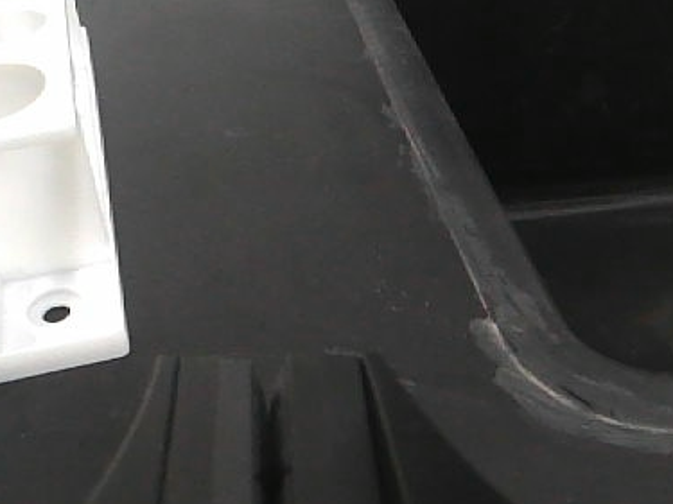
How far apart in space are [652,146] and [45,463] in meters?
0.619

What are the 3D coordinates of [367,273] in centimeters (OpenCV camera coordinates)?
(1.1, 0.8, 32.5)

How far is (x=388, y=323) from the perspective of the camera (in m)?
0.307

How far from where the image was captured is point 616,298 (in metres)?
0.722

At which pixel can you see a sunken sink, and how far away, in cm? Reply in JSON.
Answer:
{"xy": [625, 106], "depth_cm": 72.3}

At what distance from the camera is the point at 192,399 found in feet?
0.336

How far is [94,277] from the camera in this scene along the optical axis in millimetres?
304

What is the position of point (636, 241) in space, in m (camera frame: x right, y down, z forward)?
(0.247, -0.010, 0.762)

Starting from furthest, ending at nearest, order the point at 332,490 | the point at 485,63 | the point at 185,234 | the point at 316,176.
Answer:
the point at 485,63
the point at 316,176
the point at 185,234
the point at 332,490

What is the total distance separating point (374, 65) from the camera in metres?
0.437

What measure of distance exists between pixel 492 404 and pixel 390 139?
0.145 metres

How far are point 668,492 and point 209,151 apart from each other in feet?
0.722

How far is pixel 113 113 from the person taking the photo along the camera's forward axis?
1.337 ft

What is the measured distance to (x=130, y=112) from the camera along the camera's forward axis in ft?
1.340

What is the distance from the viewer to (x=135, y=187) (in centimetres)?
36.3

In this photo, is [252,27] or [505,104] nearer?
[252,27]

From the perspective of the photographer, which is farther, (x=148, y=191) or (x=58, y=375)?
(x=148, y=191)

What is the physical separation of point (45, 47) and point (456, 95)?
466 millimetres
